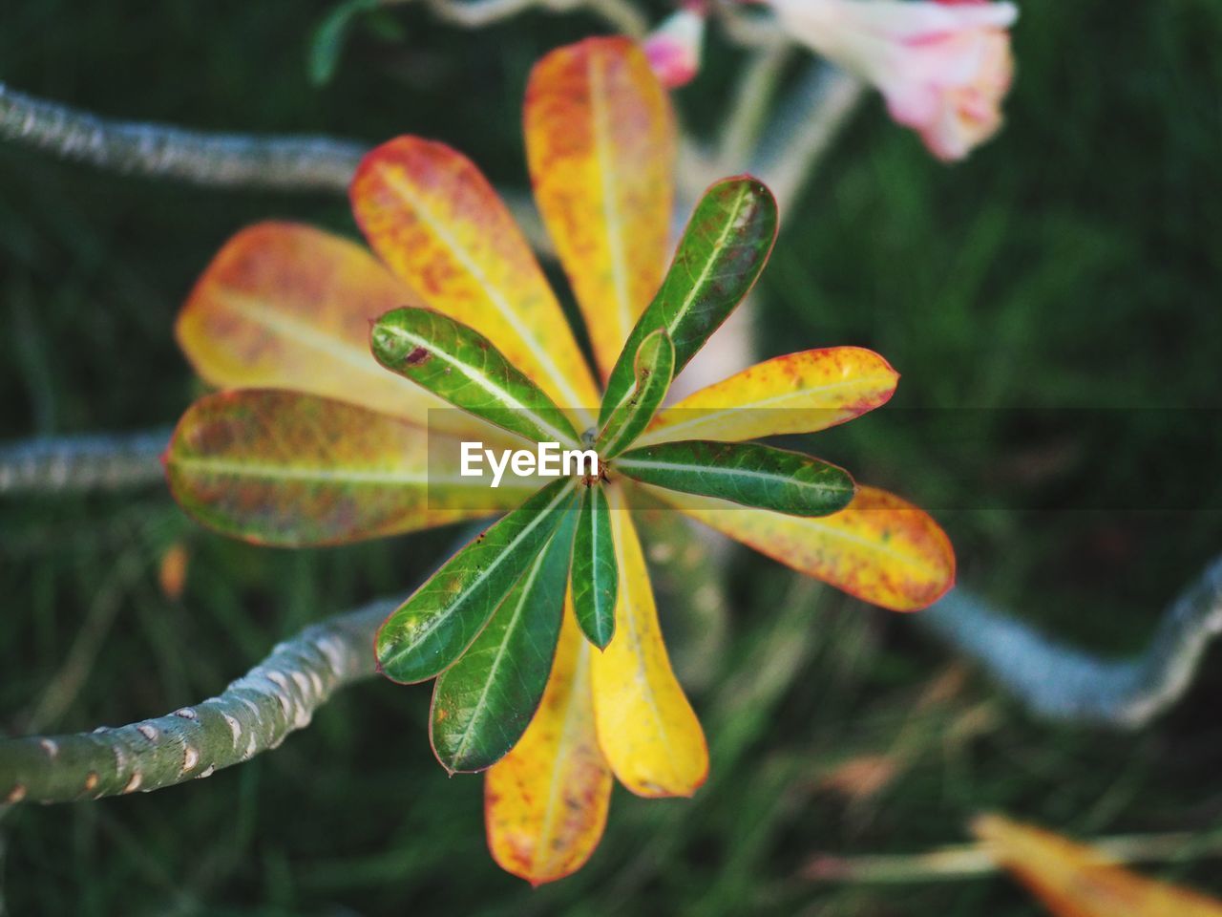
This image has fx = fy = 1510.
depth at the yellow leaf at (603, 180)	15.3 inches
distance camera to the yellow leaf with red spots at (314, 470)	14.5 inches
pixel (540, 119) observed depth	15.0 inches
